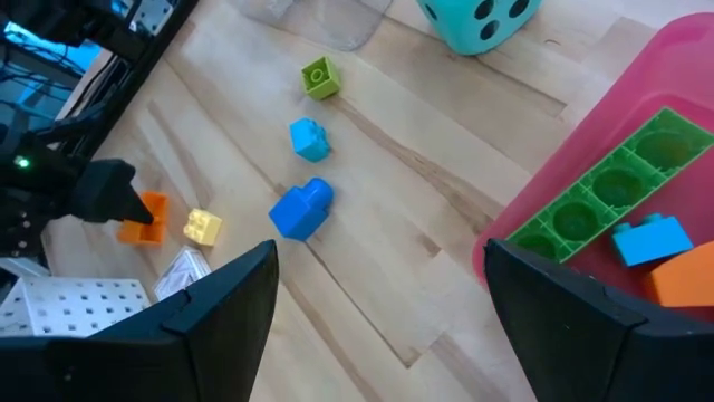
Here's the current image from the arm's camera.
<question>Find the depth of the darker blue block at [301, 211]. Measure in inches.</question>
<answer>12.8 inches</answer>
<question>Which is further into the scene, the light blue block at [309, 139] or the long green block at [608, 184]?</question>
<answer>The light blue block</answer>
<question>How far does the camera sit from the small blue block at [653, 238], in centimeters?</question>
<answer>20.2 centimeters</answer>
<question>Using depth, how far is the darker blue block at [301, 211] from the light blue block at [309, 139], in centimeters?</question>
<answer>6.9 centimeters</answer>
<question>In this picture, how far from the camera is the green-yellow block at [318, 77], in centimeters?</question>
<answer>37.4 centimeters</answer>
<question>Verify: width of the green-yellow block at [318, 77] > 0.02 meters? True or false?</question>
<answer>True</answer>
